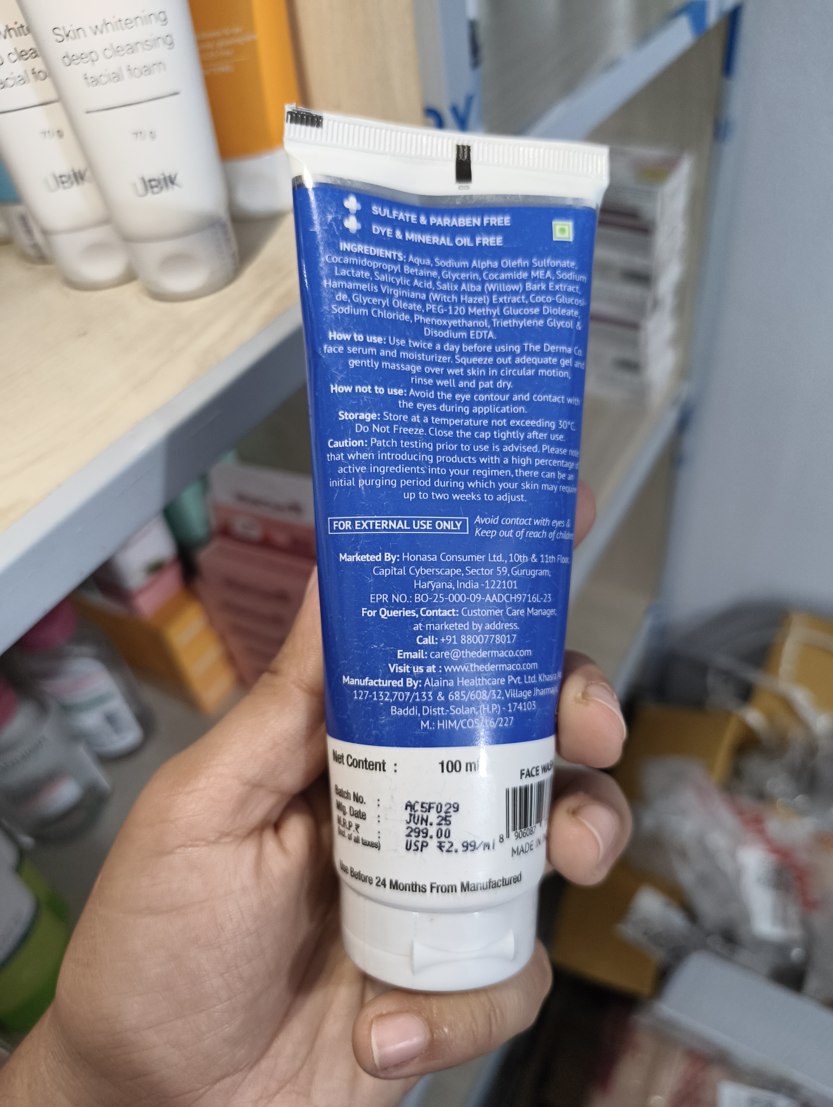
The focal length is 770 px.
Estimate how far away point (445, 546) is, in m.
0.128
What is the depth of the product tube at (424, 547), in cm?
14.8
